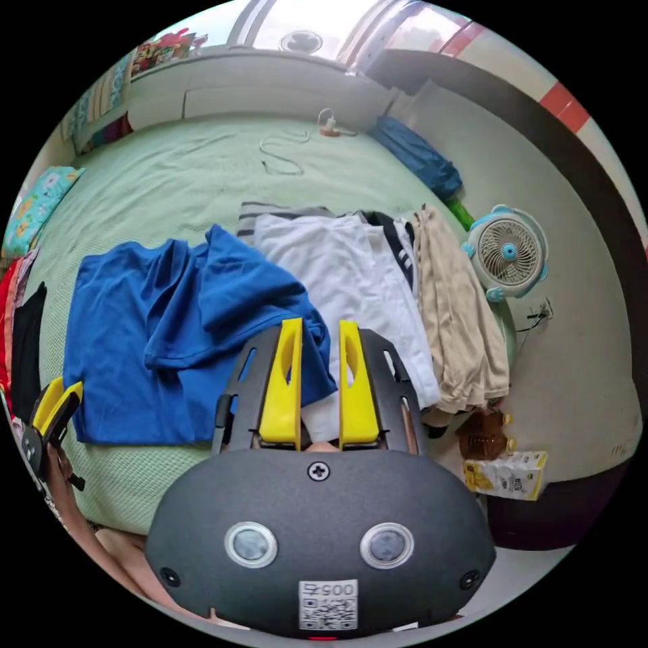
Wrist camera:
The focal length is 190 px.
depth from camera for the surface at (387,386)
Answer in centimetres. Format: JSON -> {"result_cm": 7.5}
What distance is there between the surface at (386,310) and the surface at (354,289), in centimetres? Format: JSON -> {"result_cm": 4.8}
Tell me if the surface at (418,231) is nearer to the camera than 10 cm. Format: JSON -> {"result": false}
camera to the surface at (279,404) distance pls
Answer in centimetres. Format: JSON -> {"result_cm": 6.9}
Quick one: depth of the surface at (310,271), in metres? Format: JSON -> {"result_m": 0.220}
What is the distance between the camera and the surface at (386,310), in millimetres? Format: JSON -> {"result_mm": 228}
